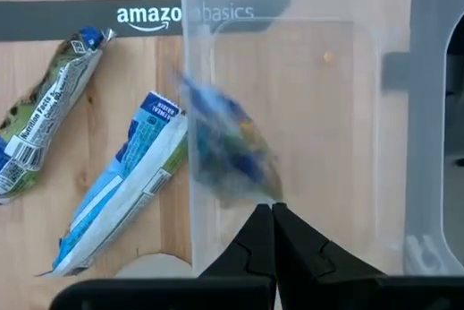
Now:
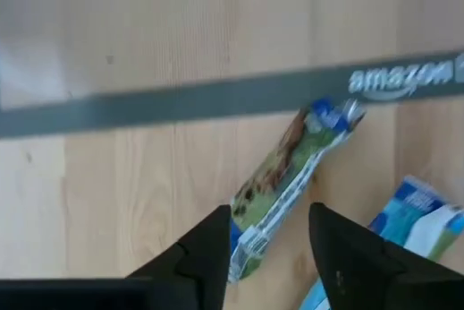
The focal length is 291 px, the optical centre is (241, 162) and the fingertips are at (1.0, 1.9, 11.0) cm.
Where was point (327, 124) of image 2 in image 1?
[87, 45]
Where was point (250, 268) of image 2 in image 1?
[26, 181]
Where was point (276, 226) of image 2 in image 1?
[40, 134]
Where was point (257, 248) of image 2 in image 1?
[25, 158]
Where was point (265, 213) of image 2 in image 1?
[27, 123]
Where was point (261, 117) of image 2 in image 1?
[36, 41]
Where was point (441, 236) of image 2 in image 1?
[183, 138]
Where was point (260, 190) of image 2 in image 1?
[23, 102]
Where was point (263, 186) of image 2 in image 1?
[25, 99]
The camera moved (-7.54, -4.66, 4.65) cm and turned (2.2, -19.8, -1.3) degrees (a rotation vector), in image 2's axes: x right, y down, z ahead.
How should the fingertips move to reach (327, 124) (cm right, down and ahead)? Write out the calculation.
In image 1: (87, 45)
Lens distortion: small
Corrected for the turn = (87, 45) rotated by (-2.2, 19.8, 1.3) degrees = (203, 67)
Shift in x = 203 - 327 = -124 px
Pixels from centre = 203 - 241 = -38 px
Depth = (focal length × move right - pixels from centre × move ahead) / shift = (291 × (-7.54) - (-38) × 4.65) / (-124) = (-2194.14 - (-176.7)) / (-124) = -2017.44 / (-124) = 16.3 cm
Right of the camera = (x - centre x) × depth / focal length = (327 - 241) × 16.3 / 291 = 4.8 cm
Down from the camera = (y - centre y) × depth / focal length = (124 - 162) × 16.3 / 291 = -2.1 cm
From the fingertips = (right, down, depth) - fingertips = (4.8, -2.1, 16.3) - (1.0, 1.9, 11.0) = (3.8, -4.0, 5.3) cm
If I closed now, would that point be between the fingertips? no
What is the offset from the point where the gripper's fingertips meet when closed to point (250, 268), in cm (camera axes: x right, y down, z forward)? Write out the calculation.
In image 1: (26, 181)
Lens distortion: small
Corrected for the turn = (26, 181) rotated by (-2.2, 19.8, 1.3) degrees = (153, 185)
Shift in x = 153 - 250 = -97 px
Pixels from centre = 153 - 241 = -88 px
Depth = (focal length × move right - pixels from centre × move ahead) / shift = (291 × (-7.54) - (-88) × 4.65) / (-97) = (-2194.14 - (-409.2)) / (-97) = -1784.94 / (-97) = 18.4 cm
Right of the camera = (x - centre x) × depth / focal length = (250 - 241) × 18.4 / 291 = 0.6 cm
Down from the camera = (y - centre y) × depth / focal length = (268 - 162) × 18.4 / 291 = 6.7 cm
From the fingertips = (right, down, depth) - fingertips = (0.6, 6.7, 18.4) - (1.0, 1.9, 11.0) = (-0.4, 4.8, 7.4) cm
If I closed now, would that point be between the fingertips? no
